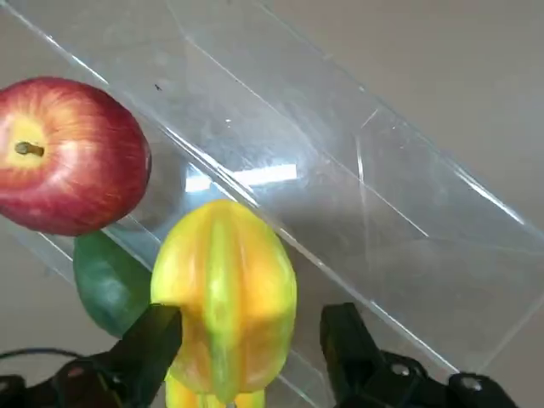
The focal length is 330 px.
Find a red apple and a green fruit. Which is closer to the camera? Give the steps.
Red apple: pixel (67, 157), depth ~ 14.3 cm
Green fruit: pixel (106, 280), depth ~ 22.3 cm
Depths: 14.3 < 22.3
Closer: red apple
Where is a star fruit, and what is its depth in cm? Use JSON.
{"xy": [223, 292], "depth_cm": 13.9}
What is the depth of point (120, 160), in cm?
15.6
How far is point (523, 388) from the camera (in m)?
0.299
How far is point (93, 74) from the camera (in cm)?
30.3
